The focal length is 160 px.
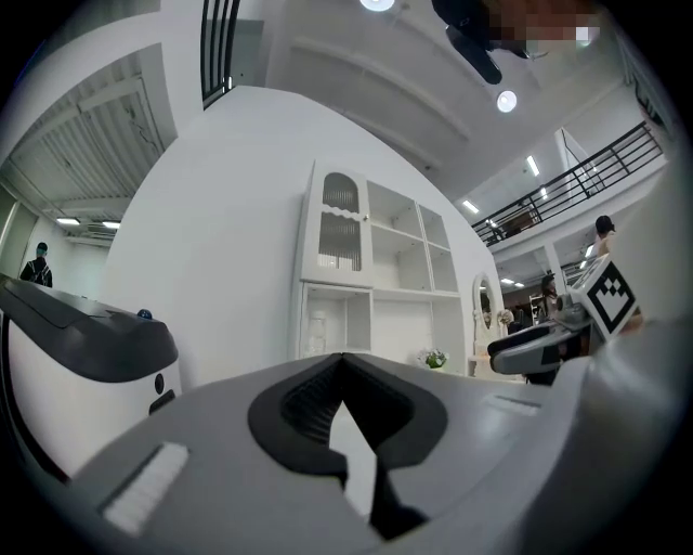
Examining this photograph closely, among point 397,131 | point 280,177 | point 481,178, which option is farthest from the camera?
point 481,178

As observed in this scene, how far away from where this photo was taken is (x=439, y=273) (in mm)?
1076

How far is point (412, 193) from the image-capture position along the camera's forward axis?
4.884 ft

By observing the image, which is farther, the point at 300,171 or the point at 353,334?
the point at 300,171

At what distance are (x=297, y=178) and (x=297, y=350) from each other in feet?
3.334

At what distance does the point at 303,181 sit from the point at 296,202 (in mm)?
192

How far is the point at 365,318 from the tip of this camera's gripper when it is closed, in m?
0.571

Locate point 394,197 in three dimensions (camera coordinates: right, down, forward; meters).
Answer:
(0.325, -0.511, 0.986)

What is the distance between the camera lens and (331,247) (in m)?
0.626

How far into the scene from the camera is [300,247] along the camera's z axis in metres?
0.661

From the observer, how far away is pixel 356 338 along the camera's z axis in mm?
705

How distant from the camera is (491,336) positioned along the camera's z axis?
138.5 cm

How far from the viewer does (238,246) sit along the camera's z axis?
72.1cm

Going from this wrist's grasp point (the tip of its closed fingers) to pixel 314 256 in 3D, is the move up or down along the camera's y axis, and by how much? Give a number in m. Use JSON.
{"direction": "up", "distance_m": 0.124}

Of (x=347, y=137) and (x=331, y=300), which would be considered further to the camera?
(x=347, y=137)

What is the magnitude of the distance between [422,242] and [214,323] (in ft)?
3.811

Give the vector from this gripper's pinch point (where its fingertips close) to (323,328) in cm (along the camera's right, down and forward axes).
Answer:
(-8.8, 14.2, 47.0)

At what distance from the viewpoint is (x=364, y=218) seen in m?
0.739

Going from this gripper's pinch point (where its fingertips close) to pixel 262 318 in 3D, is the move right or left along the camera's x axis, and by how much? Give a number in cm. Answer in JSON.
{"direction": "left", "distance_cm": 38.5}

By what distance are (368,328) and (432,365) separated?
516 mm

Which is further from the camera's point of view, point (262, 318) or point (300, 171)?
point (300, 171)

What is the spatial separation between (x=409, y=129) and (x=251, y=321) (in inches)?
215.27

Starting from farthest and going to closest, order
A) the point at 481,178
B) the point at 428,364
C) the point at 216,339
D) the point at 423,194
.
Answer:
1. the point at 481,178
2. the point at 423,194
3. the point at 428,364
4. the point at 216,339

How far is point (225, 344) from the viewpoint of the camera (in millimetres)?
593

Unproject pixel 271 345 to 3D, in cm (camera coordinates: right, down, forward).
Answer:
(-33.5, 31.6, 67.2)

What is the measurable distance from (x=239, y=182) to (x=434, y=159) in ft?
18.735

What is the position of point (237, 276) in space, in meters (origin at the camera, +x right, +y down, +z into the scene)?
(-0.504, 0.006, 0.688)
